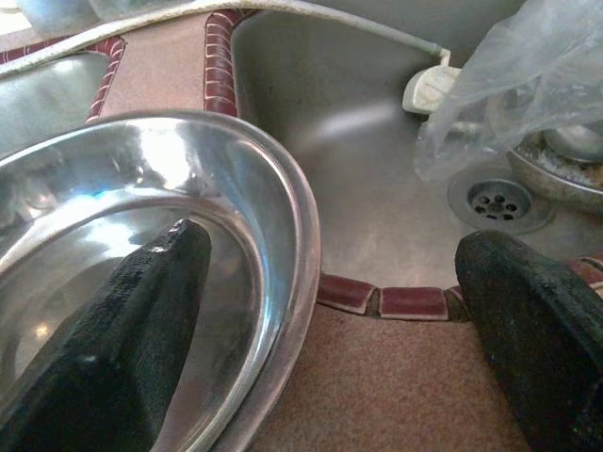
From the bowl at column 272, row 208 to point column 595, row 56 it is 12.9 in.
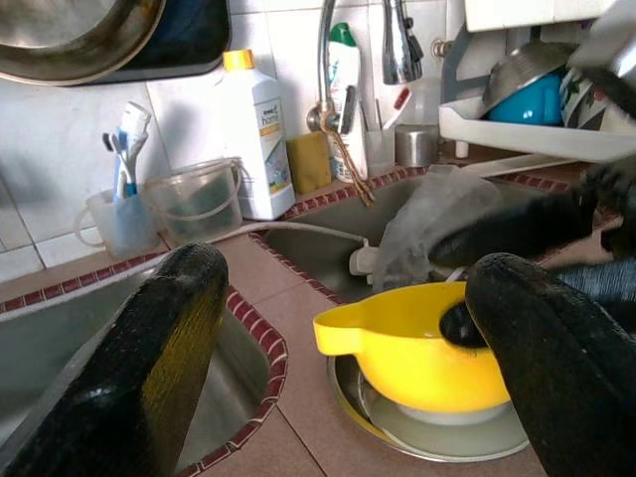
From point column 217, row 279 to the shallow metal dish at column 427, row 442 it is 7.7 in.
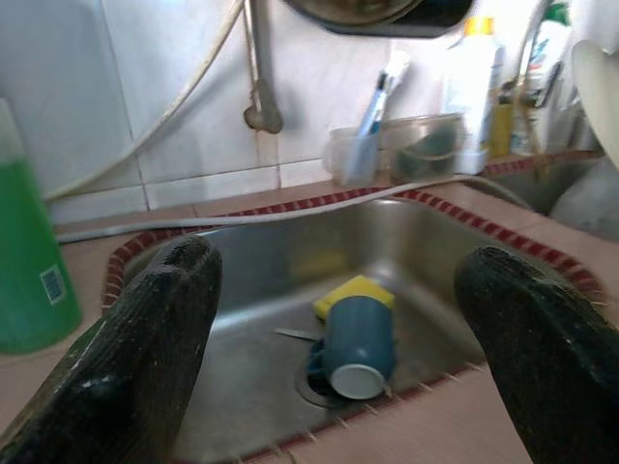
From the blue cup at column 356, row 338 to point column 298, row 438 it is 8.5 in.
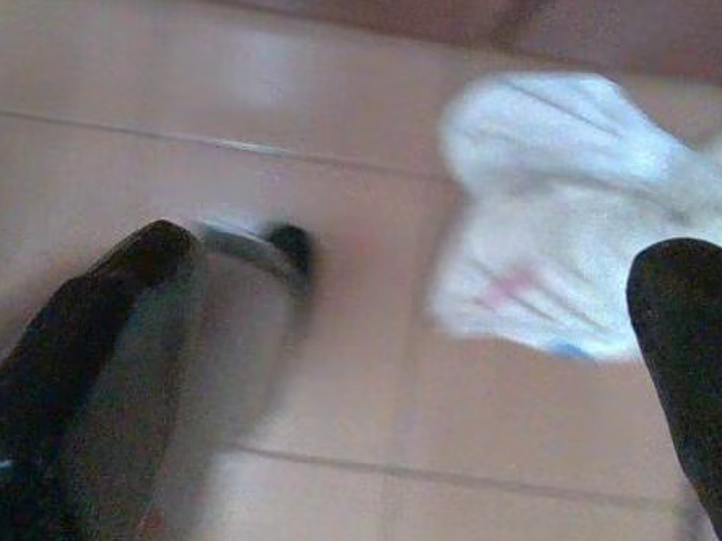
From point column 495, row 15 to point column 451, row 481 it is 17.6 in.
